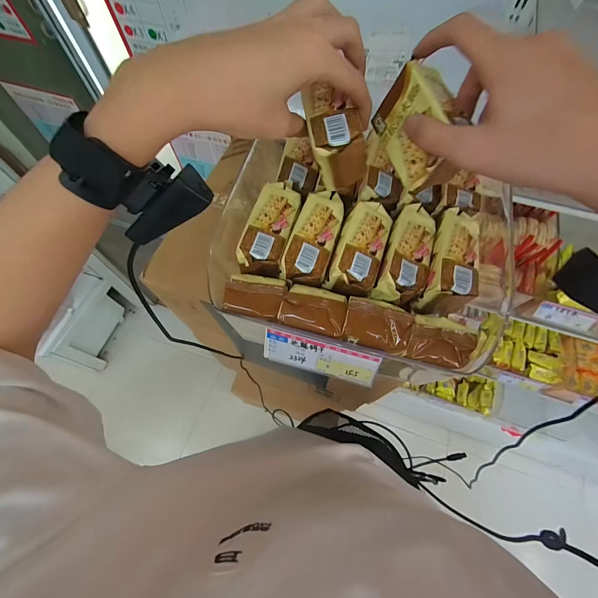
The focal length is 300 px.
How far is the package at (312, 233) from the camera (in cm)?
30.1
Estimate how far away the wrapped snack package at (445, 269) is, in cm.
29.4
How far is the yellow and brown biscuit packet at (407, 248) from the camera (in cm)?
30.0
